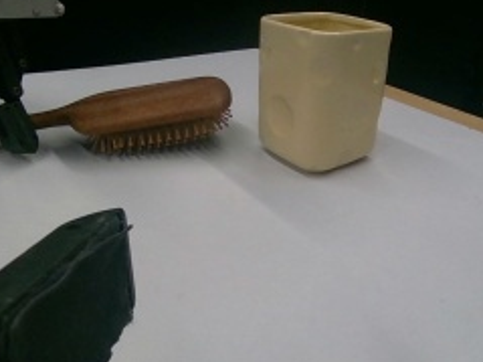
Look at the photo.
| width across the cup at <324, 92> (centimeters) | 10 |
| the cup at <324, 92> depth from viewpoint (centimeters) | 31 |
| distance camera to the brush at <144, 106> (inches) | 14 |
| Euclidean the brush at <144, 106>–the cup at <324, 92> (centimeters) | 15 |
